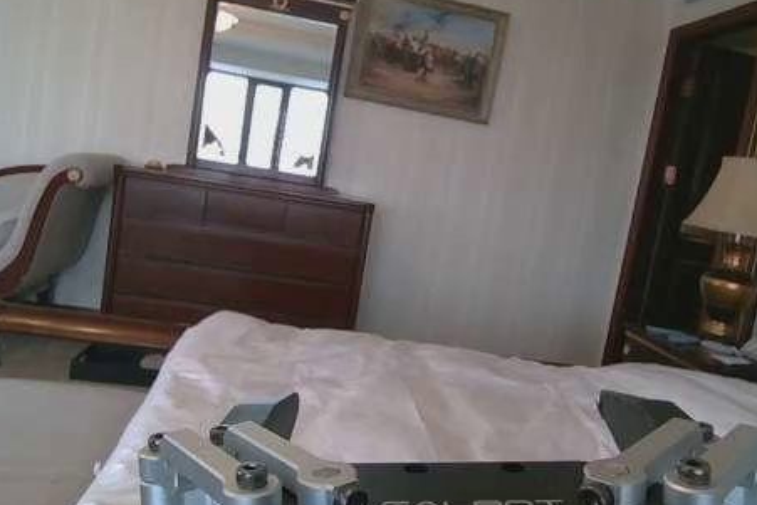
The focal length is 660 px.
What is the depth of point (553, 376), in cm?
170.2
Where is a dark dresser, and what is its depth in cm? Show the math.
Pixel: (205, 240)
Edge pixels: (112, 238), (362, 263)
Size in pixels = sqrt((362 - 112)^2 + (263 - 238)^2) = 251 px
Physical size ≈ 113.2 cm
Distance from the camera = focal length * physical size / size in pixels = 660 * 113.2 / 251 = 297.7 cm
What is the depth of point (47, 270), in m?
2.912
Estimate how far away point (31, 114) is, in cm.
324.3
